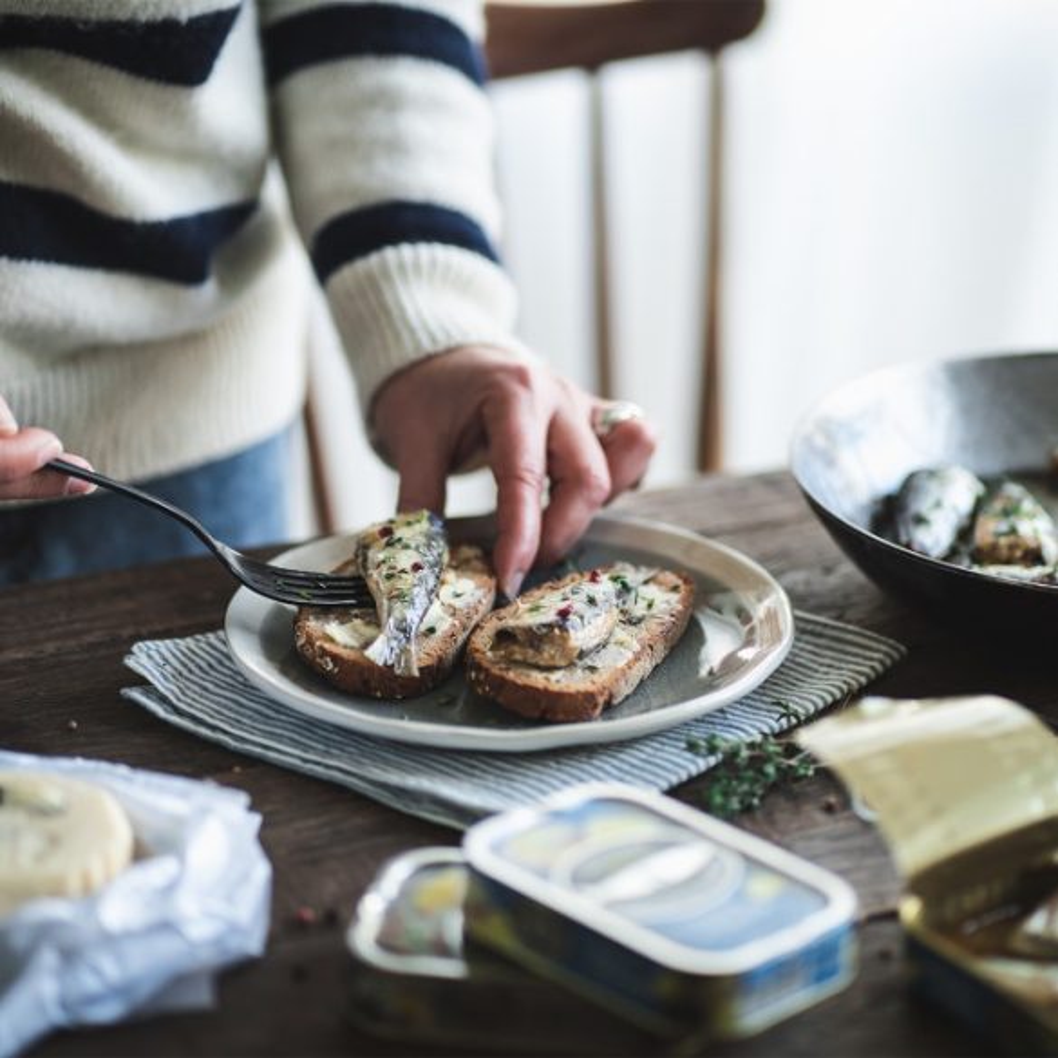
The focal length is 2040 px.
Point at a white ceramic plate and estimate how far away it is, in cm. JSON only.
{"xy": [474, 722], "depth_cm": 72.3}
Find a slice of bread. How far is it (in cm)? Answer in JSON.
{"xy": [592, 668], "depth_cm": 73.6}
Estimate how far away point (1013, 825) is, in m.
0.59
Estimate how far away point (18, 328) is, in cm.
90.2
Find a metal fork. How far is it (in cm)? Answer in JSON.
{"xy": [236, 561], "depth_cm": 78.7}
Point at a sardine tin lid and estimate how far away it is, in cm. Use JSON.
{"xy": [644, 935], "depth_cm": 55.0}
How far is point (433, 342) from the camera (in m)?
0.91
